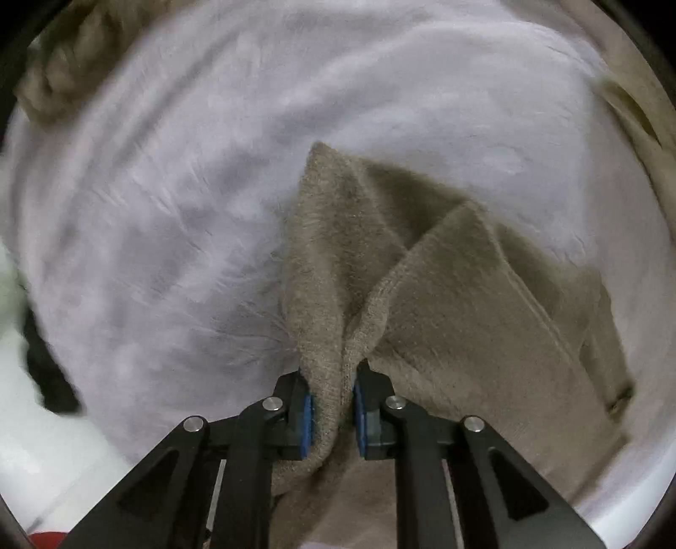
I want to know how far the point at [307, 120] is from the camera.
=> 0.115 m
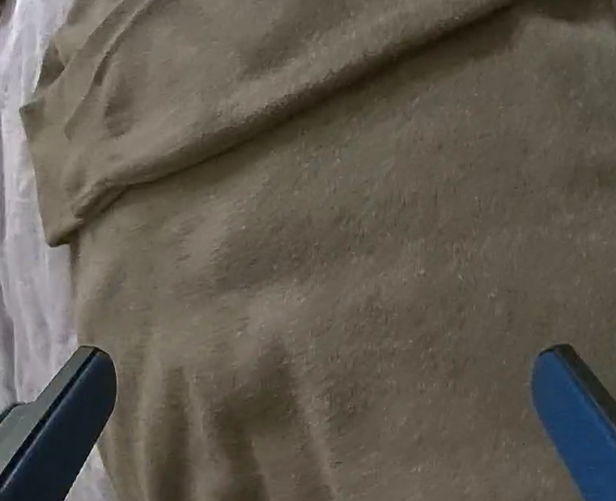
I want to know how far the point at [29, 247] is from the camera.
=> 0.472 m
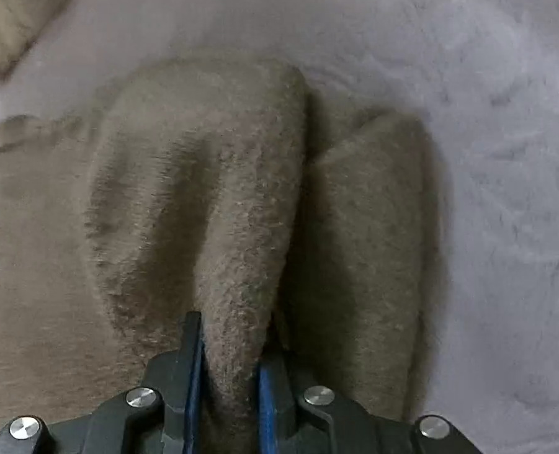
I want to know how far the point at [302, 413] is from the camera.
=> 0.078 m
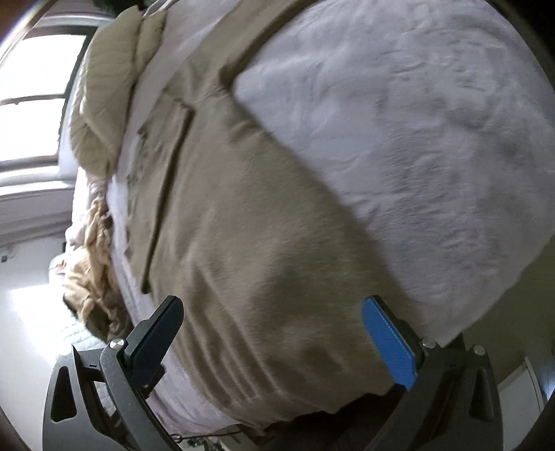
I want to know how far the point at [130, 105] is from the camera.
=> 0.406 m
